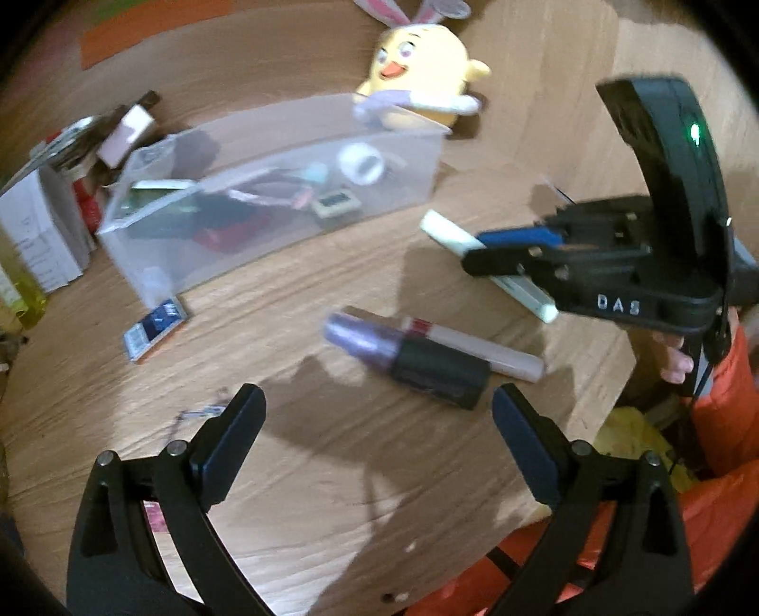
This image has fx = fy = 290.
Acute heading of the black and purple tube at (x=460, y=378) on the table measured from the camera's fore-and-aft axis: 69°
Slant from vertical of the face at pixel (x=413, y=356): 78°
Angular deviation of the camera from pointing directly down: 37°
